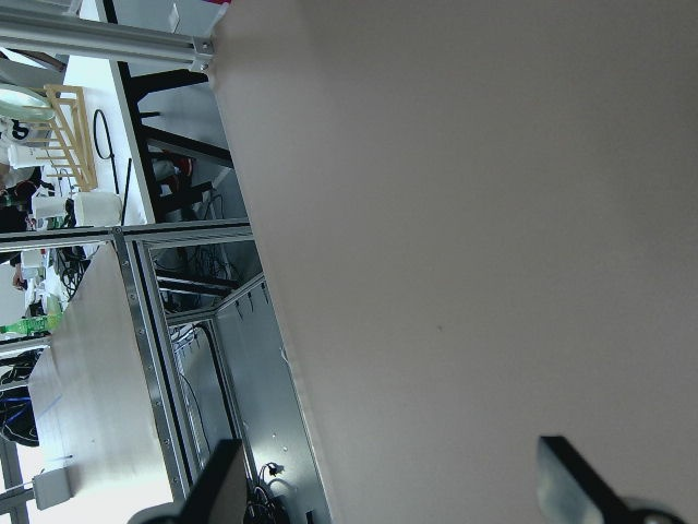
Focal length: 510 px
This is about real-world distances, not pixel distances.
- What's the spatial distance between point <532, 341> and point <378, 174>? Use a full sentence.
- The direct distance between point <532, 341> and point <378, 174> works out to 20.4 centimetres.
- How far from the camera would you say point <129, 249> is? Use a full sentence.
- The camera's distance to point <129, 249> comes out to 109.3 centimetres.
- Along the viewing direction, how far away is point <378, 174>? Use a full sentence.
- The distance between the lens and point <378, 174> is 46.3 centimetres.
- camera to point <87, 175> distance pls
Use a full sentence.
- The camera's distance to point <87, 175> comes out to 147.3 centimetres.
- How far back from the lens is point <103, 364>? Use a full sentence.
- Seen from the camera, point <103, 364> lies at a depth of 125.3 centimetres.
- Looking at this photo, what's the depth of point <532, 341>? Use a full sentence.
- The depth at point <532, 341> is 34.4 centimetres.
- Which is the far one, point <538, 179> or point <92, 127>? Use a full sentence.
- Looking at point <538, 179> and point <92, 127>, the one further back is point <92, 127>.
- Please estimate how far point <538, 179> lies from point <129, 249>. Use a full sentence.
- The 3D distance between point <538, 179> and point <129, 249> comes to 96.4 centimetres.
